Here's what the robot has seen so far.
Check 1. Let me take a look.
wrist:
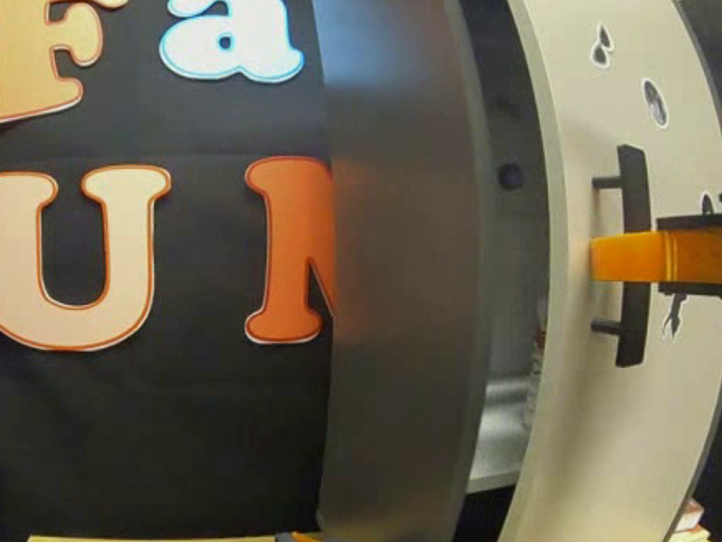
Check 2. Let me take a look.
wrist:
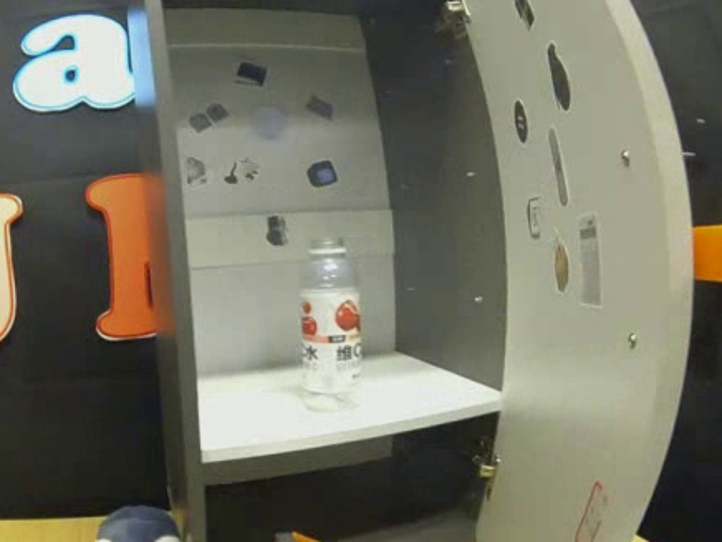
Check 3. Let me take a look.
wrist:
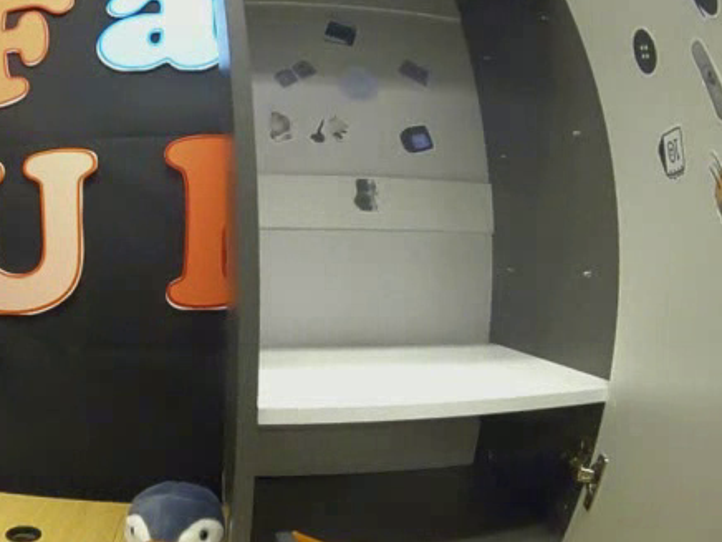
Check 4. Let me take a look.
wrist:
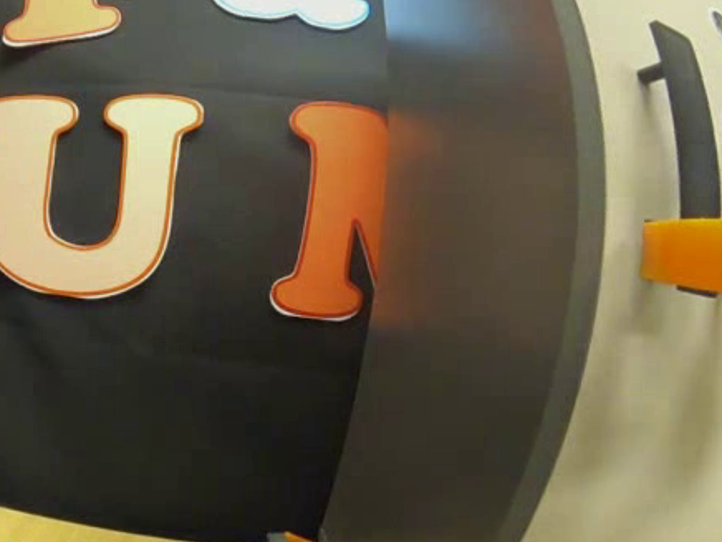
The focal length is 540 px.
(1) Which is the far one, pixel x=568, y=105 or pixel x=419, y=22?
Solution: pixel x=419, y=22
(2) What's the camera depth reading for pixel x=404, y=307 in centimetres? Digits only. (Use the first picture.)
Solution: 50
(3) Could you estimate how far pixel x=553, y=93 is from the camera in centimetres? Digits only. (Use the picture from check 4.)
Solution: 25
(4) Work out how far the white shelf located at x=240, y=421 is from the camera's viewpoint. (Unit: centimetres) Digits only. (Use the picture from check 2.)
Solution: 54
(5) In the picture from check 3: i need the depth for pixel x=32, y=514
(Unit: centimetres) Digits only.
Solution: 68
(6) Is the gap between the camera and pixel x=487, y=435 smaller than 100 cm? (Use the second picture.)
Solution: Yes.
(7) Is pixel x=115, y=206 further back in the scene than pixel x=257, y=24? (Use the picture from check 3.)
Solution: Yes.
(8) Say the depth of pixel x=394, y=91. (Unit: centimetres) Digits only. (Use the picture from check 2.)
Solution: 78
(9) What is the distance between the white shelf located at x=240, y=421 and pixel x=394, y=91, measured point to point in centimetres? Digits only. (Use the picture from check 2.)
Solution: 57
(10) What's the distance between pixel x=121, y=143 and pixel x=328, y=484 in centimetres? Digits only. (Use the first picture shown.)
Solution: 64
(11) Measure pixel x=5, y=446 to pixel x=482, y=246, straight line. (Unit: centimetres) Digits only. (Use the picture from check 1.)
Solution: 80
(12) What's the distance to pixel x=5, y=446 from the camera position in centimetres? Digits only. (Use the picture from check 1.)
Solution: 69
